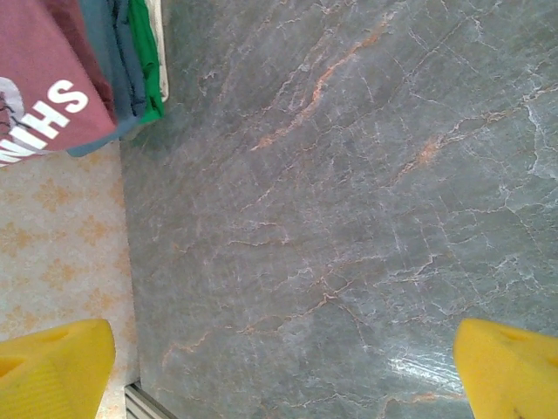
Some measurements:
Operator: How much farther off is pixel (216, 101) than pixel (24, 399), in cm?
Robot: about 33.5 centimeters
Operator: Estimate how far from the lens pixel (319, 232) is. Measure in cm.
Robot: about 30.8 centimeters
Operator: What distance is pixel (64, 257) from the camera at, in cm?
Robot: about 61.6 centimeters
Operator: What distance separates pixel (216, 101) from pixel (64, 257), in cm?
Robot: about 44.3 centimeters
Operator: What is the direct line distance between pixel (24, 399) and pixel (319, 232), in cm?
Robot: about 25.8 centimeters
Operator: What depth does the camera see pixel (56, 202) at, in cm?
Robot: about 60.9 centimeters
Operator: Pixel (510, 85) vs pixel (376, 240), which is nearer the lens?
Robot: pixel (510, 85)
